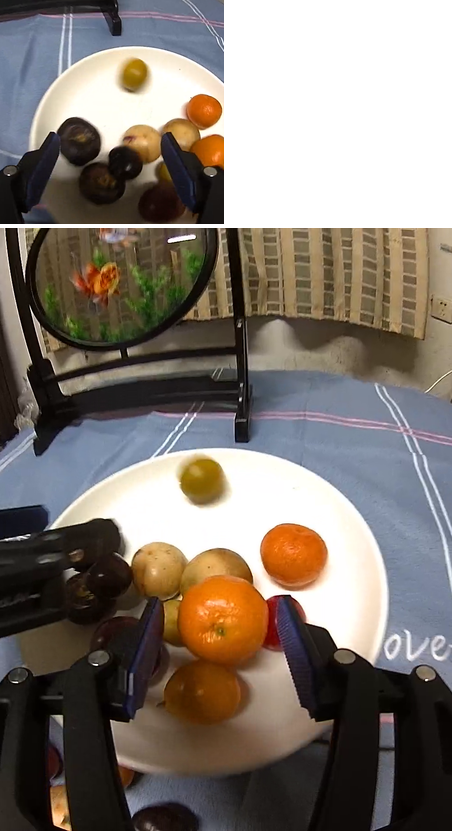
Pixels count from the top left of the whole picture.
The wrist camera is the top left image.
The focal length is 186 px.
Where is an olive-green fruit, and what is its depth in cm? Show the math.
Position in the image: (134, 75)
Endpoints: (131, 92), (138, 58)
Span in the image = sqrt((138 - 131)^2 + (92 - 58)^2) = 35 px
Physical span ≈ 4.0 cm
Depth = focal length * physical span / span in the image = 186 * 4.0 / 35 = 21.3 cm
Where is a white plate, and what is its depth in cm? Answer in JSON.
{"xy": [169, 64], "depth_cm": 24.8}
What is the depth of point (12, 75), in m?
0.232
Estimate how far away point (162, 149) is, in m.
0.109
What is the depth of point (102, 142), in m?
0.190
